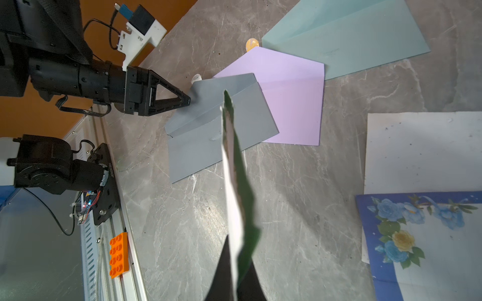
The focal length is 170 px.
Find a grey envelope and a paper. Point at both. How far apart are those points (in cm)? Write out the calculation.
Grey envelope: at (193, 127), depth: about 35.4 cm
Paper: at (355, 35), depth: about 27.4 cm
Gap across the image: about 31.1 cm
Depth gap = 35.4 - 27.4 = 8.0 cm
Distance = sqrt(gap across the image^2 + depth gap^2) = sqrt(31.1^2 + 8.0^2) = 32.1 cm
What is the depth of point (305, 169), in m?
0.237
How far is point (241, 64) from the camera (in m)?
0.323
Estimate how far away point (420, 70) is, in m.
0.222
